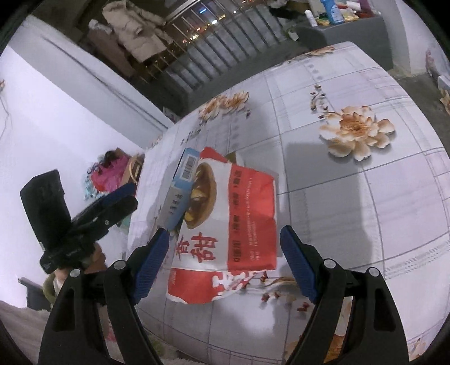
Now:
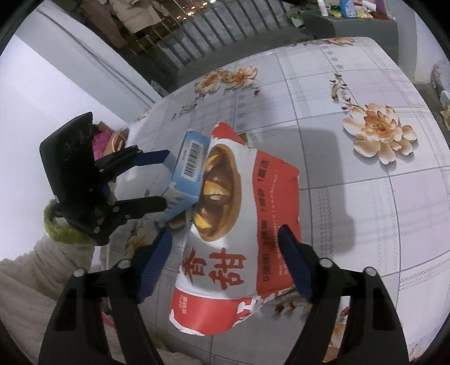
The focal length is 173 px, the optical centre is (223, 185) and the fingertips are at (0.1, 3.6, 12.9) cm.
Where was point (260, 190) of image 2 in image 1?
[235, 193]
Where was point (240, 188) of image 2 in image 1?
[216, 191]
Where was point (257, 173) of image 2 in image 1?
[233, 181]
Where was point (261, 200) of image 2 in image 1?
[235, 201]
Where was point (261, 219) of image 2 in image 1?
[233, 214]
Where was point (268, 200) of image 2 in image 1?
[242, 201]
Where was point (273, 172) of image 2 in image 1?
[247, 180]
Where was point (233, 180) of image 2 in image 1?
[209, 186]
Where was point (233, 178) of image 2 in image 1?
[209, 185]
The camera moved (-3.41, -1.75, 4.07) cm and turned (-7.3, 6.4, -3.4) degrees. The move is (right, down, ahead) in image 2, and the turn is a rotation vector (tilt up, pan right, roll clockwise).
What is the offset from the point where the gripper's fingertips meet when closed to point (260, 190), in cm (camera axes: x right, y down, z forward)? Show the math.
Same point in image 1: (235, 193)
Lens distortion: small
Corrected for the turn = (235, 193) rotated by (7.3, -6.4, 3.4) degrees = (216, 171)
Disparity in x = 216 - 260 = -44 px
Pixels from centre = 216 - 223 = -7 px
Depth = (focal length * move right - pixels from centre * move ahead) / disparity = (173 * (-3.41) - (-7) * 4.07) / (-44) = (-589.93 - (-28.49)) / (-44) = -561.44 / (-44) = 12.8 cm
Right of the camera = (x - centre x) * depth / focal length = (260 - 223) * 12.8 / 173 = 2.7 cm
Down from the camera = (y - centre y) * depth / focal length = (190 - 185) * 12.8 / 173 = 0.4 cm
From the fingertips = (right, down, depth) - fingertips = (2.7, 0.4, 12.8) - (0.1, 3.6, 12.9) = (2.6, -3.2, -0.1) cm
Is that point where the fingertips would close? no
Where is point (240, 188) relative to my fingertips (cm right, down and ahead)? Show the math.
Same point in image 1: (216, 191)
Lens distortion: small
Corrected for the turn = (216, 191) rotated by (7.3, -6.4, 3.4) degrees = (197, 168)
Disparity in x = 197 - 240 = -43 px
Pixels from centre = 197 - 223 = -26 px
Depth = (focal length * move right - pixels from centre * move ahead) / disparity = (173 * (-3.41) - (-26) * 4.07) / (-43) = (-589.93 - (-105.82)) / (-43) = -484.11 / (-43) = 11.3 cm
Right of the camera = (x - centre x) * depth / focal length = (240 - 223) * 11.3 / 173 = 1.1 cm
Down from the camera = (y - centre y) * depth / focal length = (188 - 185) * 11.3 / 173 = 0.2 cm
From the fingertips = (right, down, depth) - fingertips = (1.1, 0.2, 11.3) - (0.1, 3.6, 12.9) = (1.0, -3.4, -1.6) cm
Is that point where the fingertips would close? no
